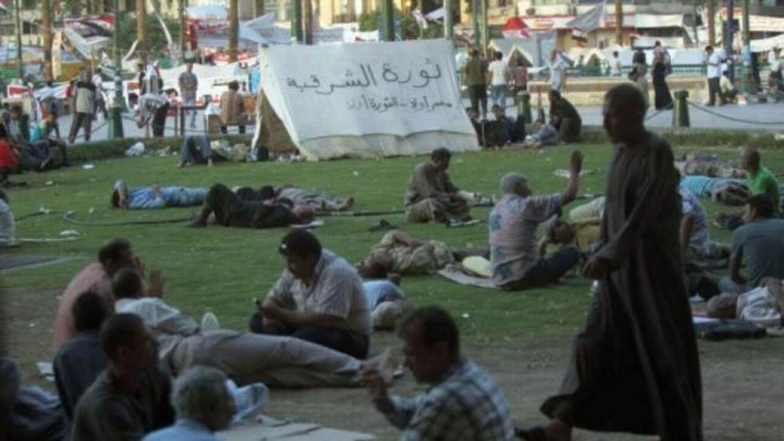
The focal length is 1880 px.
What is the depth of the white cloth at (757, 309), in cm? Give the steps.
Opposite edges: (736, 314), (782, 314)
True size ≈ 31.7 cm
Size in pixels = 782 - 736 = 46 px
Distance = focal length * true size / size in pixels = 1880 * 31.7 / 46 = 1295.6 cm
